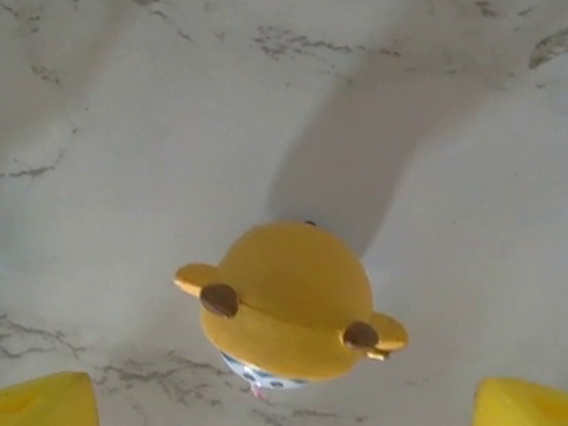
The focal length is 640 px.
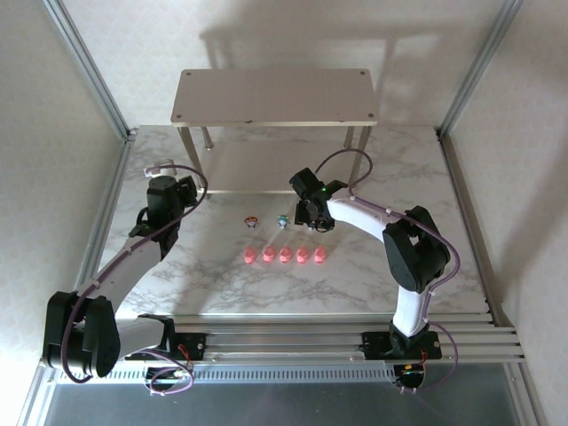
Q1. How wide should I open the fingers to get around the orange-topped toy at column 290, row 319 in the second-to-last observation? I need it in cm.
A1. ~2.9 cm

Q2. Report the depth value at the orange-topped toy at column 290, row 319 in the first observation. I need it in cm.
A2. ~9.9 cm

